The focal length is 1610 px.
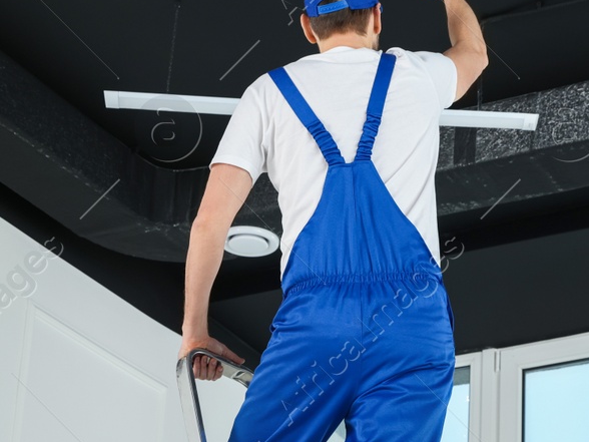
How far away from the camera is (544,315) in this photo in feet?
19.0

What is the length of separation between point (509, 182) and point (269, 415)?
2.39 metres

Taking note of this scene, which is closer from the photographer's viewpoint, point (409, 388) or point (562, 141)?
point (409, 388)

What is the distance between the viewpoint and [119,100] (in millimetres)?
3505

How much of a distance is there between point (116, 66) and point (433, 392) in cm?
260

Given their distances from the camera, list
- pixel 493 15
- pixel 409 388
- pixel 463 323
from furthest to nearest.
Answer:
pixel 463 323
pixel 493 15
pixel 409 388

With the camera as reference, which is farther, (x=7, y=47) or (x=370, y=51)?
(x=7, y=47)

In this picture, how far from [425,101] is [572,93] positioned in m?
2.09

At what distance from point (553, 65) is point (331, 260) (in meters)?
2.42

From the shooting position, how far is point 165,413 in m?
5.75

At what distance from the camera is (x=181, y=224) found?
206 inches

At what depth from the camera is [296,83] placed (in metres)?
2.79

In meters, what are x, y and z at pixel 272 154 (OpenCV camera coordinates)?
(-0.04, -0.11, 2.80)

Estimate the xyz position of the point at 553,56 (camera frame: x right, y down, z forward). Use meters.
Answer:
(0.78, -0.49, 4.83)

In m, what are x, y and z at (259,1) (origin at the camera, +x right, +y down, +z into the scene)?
(-0.10, -0.62, 4.63)

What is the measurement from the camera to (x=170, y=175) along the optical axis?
5379 millimetres

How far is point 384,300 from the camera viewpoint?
258 cm

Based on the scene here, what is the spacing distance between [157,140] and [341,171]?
2.66 meters

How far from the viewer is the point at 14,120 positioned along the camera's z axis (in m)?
4.80

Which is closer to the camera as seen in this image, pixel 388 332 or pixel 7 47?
pixel 388 332

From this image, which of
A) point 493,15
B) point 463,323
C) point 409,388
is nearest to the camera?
point 409,388

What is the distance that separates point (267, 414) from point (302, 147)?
1.52ft

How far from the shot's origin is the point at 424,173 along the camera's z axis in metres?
2.74
